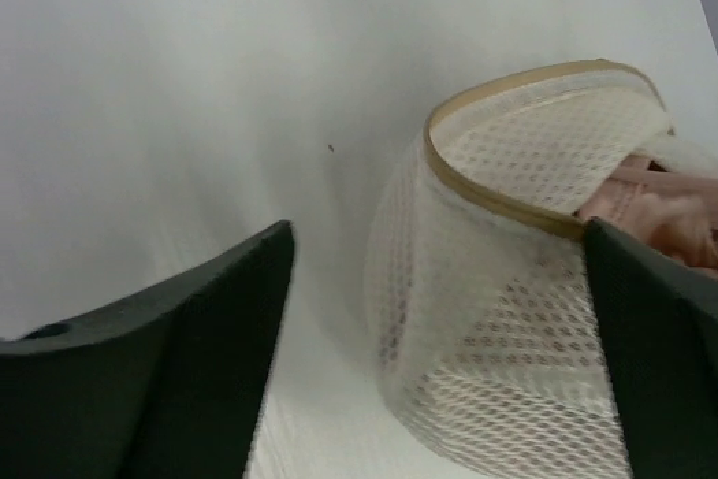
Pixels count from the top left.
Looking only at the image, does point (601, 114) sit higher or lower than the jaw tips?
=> higher
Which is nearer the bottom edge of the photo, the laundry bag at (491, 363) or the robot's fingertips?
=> the laundry bag at (491, 363)
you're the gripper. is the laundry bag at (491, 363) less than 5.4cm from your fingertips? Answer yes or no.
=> yes
